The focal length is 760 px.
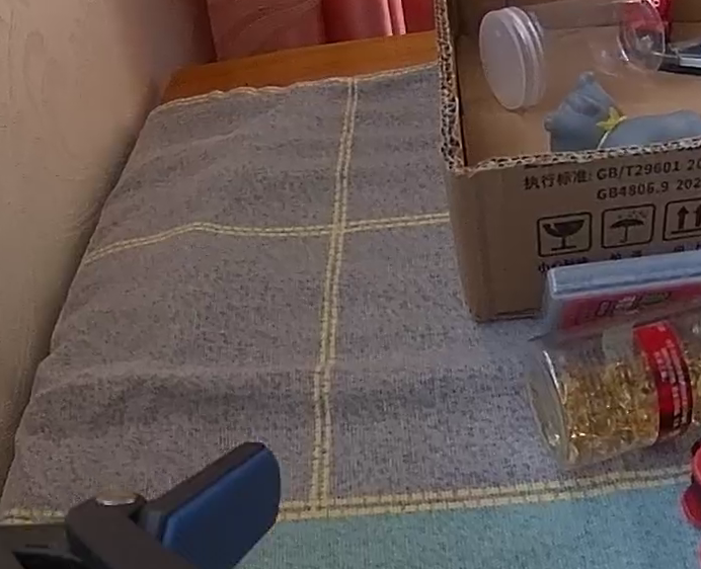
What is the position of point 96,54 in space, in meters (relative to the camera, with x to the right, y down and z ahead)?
(-0.162, -0.138, 0.433)

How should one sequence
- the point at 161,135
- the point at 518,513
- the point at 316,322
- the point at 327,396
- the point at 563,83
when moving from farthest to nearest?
the point at 161,135 > the point at 563,83 > the point at 316,322 > the point at 327,396 > the point at 518,513

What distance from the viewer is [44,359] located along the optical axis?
1.059 feet

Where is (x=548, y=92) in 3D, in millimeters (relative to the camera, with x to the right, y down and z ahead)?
(102, -102, 380)

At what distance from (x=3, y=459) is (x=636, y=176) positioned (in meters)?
0.288

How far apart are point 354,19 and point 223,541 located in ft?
1.746

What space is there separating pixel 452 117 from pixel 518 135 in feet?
0.327

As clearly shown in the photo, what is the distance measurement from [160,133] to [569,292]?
0.303 m

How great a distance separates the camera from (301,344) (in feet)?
1.015

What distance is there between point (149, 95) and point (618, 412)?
411 mm

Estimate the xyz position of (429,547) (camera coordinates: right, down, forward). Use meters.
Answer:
(0.023, 0.085, 0.235)

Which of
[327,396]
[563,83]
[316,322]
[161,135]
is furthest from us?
[161,135]

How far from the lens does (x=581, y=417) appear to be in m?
0.219

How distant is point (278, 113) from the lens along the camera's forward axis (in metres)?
0.436

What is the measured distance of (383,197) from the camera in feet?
1.221

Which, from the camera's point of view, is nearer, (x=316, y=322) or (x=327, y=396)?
(x=327, y=396)

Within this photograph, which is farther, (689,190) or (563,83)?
(563,83)

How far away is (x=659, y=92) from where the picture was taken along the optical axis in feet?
1.222

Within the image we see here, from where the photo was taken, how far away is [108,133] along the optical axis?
45.0 centimetres

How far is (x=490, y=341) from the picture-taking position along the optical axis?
291mm

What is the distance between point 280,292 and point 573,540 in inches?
6.55

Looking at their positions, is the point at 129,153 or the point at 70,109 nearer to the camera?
the point at 70,109

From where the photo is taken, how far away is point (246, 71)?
1.661 ft
